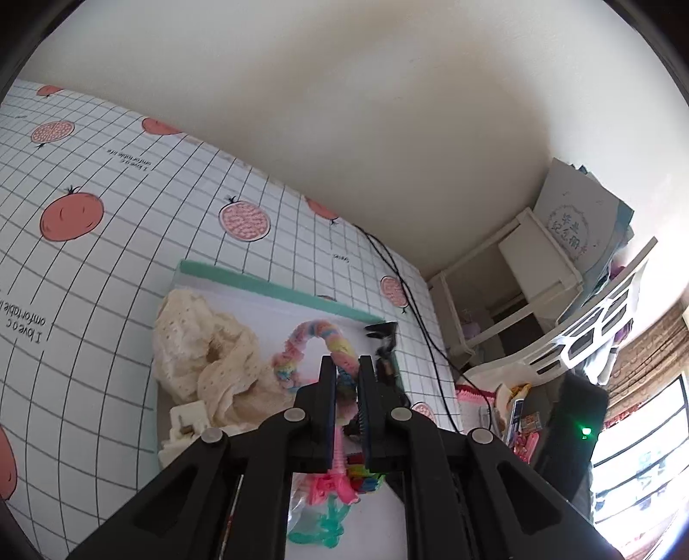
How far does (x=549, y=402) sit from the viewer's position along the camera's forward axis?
0.51 m

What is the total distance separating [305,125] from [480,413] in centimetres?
59.3

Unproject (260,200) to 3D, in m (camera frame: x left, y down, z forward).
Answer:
(0.106, -0.124, 0.313)

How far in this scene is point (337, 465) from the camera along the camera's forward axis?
16.2cm

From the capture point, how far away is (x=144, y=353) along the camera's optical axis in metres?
0.14

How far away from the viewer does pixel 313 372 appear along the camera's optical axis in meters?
0.23

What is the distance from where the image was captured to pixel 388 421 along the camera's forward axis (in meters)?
0.07

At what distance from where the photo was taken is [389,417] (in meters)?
0.07

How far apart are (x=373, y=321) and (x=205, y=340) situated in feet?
0.66

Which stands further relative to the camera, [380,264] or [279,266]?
[380,264]

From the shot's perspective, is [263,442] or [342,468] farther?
[342,468]

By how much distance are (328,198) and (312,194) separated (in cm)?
3.0

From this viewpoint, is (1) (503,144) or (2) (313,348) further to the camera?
(1) (503,144)

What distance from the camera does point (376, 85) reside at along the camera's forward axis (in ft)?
0.97

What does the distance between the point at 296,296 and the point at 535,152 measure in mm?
529

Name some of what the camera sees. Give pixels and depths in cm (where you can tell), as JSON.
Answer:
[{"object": "white shelf", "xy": [538, 262], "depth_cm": 40.9}, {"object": "white chair", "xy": [581, 340]}, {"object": "pastel rainbow fuzzy ring", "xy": [321, 330]}]

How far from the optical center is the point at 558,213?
1.235ft

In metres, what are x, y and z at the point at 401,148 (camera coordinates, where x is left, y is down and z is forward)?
(-0.096, -0.245, 0.382)
